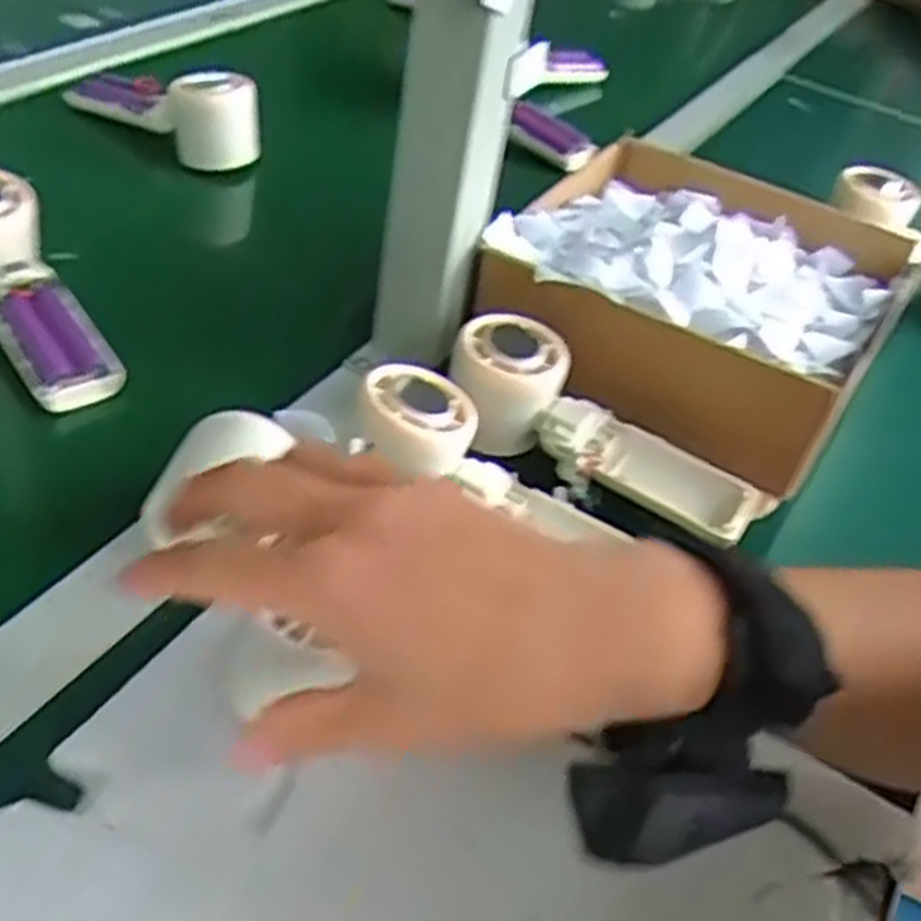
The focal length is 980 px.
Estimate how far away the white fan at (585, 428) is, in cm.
49.3
